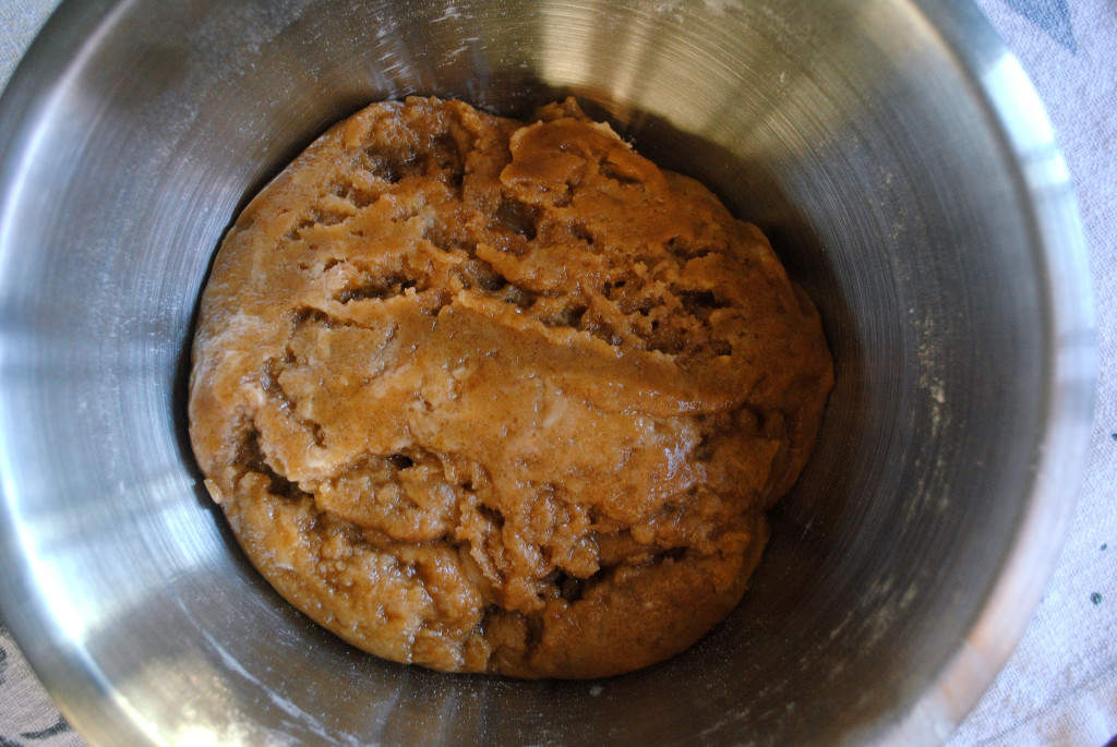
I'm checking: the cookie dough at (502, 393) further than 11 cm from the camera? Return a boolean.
True
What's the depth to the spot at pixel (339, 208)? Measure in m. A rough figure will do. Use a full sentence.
The distance between the lens and the spot at pixel (339, 208) is 0.22 m.
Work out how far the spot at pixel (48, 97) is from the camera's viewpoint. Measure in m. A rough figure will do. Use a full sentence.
The range from the camera to the spot at pixel (48, 97) is 0.18 m.
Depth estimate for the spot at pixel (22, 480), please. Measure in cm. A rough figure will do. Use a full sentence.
Measured from the camera, the spot at pixel (22, 480) is 18 cm away.
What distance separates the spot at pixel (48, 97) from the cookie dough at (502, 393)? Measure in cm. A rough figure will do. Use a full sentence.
Between the spot at pixel (48, 97) and the cookie dough at (502, 393), the distance is 11 cm.
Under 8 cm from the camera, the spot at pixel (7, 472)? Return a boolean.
False
